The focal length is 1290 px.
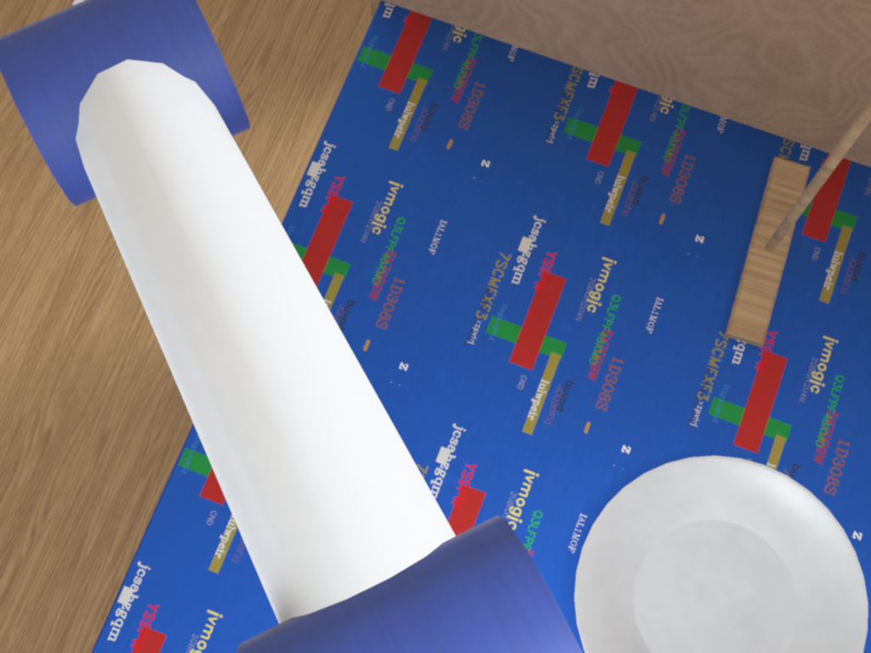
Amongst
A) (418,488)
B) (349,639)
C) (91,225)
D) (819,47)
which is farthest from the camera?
(91,225)

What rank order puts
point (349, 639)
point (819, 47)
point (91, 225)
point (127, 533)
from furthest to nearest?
point (91, 225)
point (127, 533)
point (819, 47)
point (349, 639)

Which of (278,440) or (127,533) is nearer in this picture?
(278,440)

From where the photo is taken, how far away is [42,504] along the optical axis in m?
1.919

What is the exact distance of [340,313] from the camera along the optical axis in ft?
3.436

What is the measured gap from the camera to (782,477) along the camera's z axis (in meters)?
0.983

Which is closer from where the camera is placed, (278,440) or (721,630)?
(278,440)

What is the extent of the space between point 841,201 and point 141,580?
0.640 metres

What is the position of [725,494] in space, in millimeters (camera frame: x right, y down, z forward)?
(222, 129, 993)

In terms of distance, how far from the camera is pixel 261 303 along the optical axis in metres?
0.543

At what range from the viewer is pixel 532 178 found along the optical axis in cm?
107.8

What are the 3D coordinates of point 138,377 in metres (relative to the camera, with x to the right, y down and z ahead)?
(-0.453, 0.078, 1.971)

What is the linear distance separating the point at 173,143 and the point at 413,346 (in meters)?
0.451

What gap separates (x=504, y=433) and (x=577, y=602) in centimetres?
14.4

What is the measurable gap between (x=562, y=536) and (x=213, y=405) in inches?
20.67

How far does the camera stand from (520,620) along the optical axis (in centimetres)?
42.2

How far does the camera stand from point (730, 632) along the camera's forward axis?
3.190 ft

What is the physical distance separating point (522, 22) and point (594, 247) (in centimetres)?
19.6

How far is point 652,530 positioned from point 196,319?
541mm

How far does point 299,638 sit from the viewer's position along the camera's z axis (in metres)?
0.440

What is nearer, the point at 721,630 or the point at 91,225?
the point at 721,630

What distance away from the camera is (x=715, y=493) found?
993 mm

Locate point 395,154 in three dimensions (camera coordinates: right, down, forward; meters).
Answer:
(-0.034, -0.144, 1.085)
